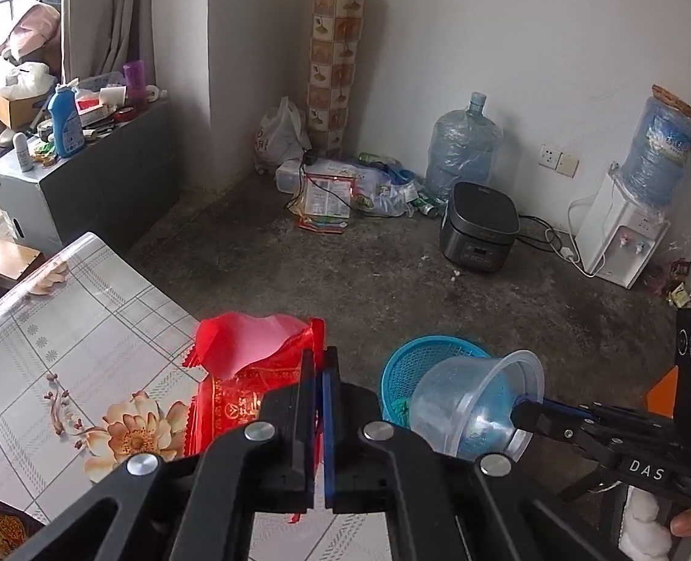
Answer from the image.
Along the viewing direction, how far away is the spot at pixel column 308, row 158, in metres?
Roughly 1.436 metres from the viewpoint.

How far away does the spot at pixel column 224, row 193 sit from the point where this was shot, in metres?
Around 1.378 metres.

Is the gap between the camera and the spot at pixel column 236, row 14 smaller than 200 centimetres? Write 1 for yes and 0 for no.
1

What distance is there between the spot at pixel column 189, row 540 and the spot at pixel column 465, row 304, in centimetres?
I get 113.0 centimetres.

